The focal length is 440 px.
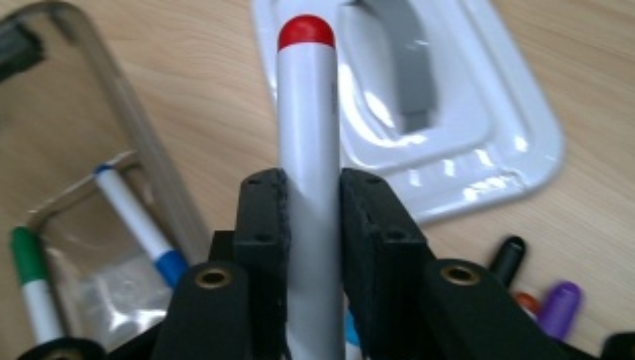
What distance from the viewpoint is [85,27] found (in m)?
0.21

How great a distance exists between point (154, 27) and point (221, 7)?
0.06 m

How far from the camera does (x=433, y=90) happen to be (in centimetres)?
28.9

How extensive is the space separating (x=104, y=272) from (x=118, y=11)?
240 millimetres

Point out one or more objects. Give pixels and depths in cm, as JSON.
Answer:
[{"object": "red-capped marker", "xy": [306, 174], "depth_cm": 10.5}]

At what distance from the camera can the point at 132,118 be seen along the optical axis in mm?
187

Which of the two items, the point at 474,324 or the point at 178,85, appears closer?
the point at 474,324

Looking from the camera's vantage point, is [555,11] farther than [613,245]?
Yes

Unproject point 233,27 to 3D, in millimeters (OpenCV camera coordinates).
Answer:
(-71, -128, 361)

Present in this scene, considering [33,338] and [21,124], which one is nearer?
[33,338]

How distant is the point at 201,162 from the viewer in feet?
1.04

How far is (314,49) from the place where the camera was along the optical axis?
114 millimetres

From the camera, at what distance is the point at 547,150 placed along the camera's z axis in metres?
0.29

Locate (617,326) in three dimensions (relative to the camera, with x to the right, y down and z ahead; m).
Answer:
(0.162, 0.080, 0.257)

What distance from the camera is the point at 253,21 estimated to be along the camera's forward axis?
36.1cm

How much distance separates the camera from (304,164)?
106 millimetres

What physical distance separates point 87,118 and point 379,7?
0.799 feet

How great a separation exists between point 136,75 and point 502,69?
0.919ft
